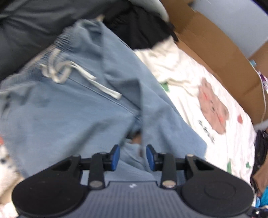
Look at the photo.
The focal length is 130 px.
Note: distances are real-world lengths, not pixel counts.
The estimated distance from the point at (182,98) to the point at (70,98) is 322 millimetres.
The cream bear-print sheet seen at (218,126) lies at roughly 393 millimetres from the camera.
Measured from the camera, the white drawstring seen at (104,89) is 273 millimetres away.
